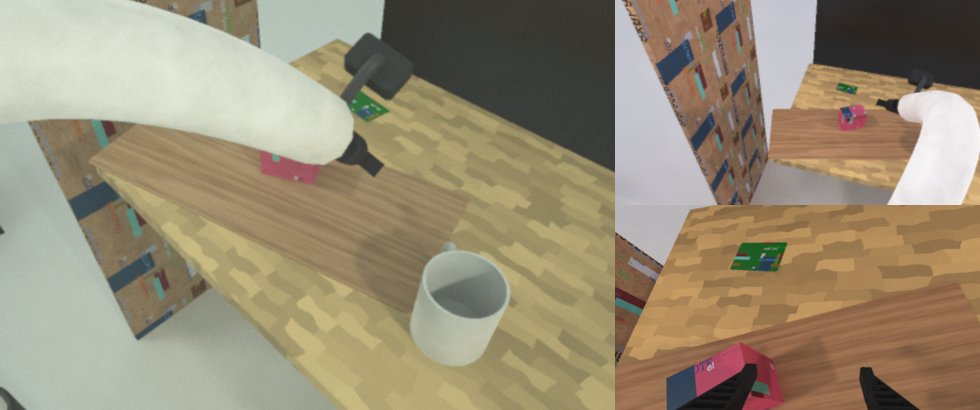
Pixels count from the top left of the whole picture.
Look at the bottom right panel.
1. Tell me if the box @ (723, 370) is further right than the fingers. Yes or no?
No
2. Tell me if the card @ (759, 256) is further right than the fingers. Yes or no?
No
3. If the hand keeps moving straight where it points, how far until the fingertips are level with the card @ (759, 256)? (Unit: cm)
About 23.3 cm
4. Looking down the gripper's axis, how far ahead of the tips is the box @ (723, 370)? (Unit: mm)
About 46 mm
